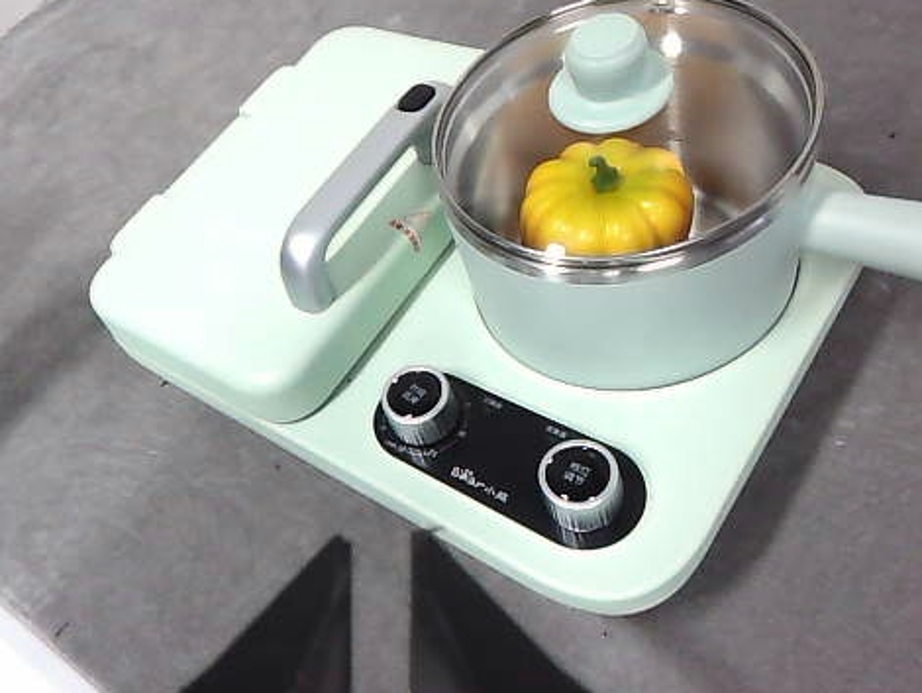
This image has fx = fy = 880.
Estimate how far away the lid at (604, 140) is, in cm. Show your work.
Real size ≈ 15.4 cm
Edges: (442, 176), (821, 92)
Size in the image = sqrt((821 - 442)^2 + (176 - 92)^2) = 388 px
Distance = focal length * real size / size in the image = 880 * 15.4 / 388 = 34.9 cm
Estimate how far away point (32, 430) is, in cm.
56.8
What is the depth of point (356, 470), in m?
0.417
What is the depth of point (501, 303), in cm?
39.4
